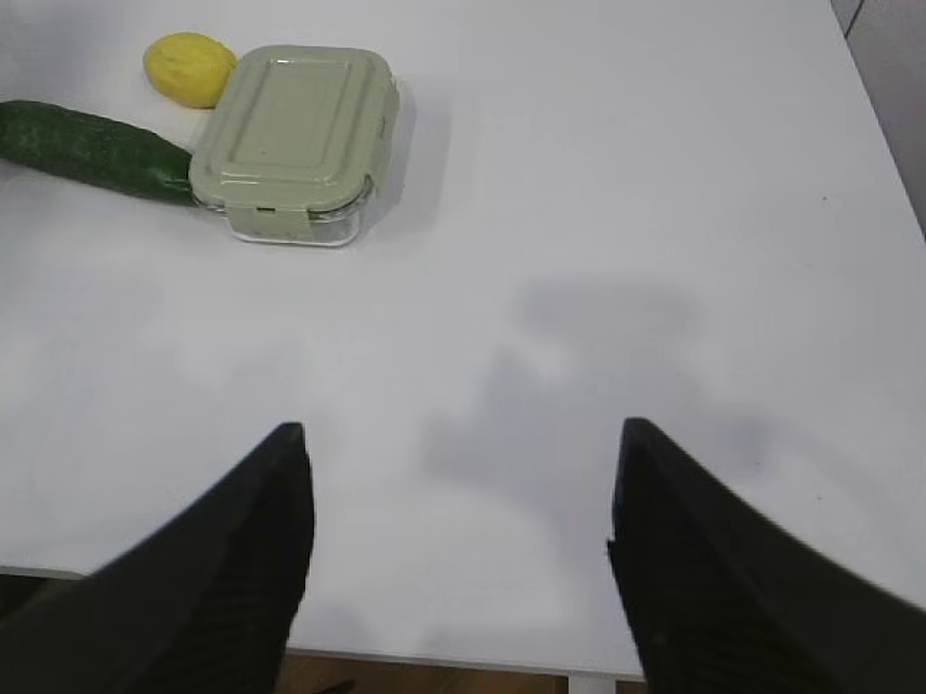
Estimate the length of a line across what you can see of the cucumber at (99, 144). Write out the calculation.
Physical span ≈ 4.3 cm
Endpoints: (89, 184), (106, 118)
Span in pixels = sqrt((106 - 89)^2 + (184 - 118)^2) = 68 px
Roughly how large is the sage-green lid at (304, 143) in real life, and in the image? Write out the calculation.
Physical span ≈ 10.6 cm
Endpoints: (207, 127), (388, 158)
Span in pixels = sqrt((388 - 207)^2 + (158 - 127)^2) = 184 px
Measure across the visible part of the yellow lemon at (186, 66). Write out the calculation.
Physical span ≈ 4.8 cm
Endpoints: (171, 97), (202, 35)
Span in pixels = sqrt((202 - 171)^2 + (97 - 35)^2) = 69 px
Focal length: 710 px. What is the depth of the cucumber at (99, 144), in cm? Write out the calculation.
Depth = focal length * physical span / span in pixels = 710 * 4.3 / 68 = 44.9 cm
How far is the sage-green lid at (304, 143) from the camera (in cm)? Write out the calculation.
Depth = focal length * physical span / span in pixels = 710 * 10.6 / 184 = 40.9 cm
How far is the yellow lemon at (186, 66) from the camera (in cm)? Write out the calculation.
Depth = focal length * physical span / span in pixels = 710 * 4.8 / 69 = 49.4 cm
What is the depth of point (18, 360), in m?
0.399
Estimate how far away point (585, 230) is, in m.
0.446
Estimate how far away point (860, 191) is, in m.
0.460
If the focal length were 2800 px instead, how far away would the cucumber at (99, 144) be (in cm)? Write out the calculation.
Depth = focal length * physical span / span in pixels = 2800 * 4.3 / 68 = 177.1 cm
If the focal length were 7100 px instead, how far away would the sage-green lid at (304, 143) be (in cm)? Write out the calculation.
Depth = focal length * physical span / span in pixels = 7100 * 10.6 / 184 = 409.0 cm
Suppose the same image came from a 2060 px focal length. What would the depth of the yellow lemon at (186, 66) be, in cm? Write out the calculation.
Depth = focal length * physical span / span in pixels = 2060 * 4.8 / 69 = 143.3 cm
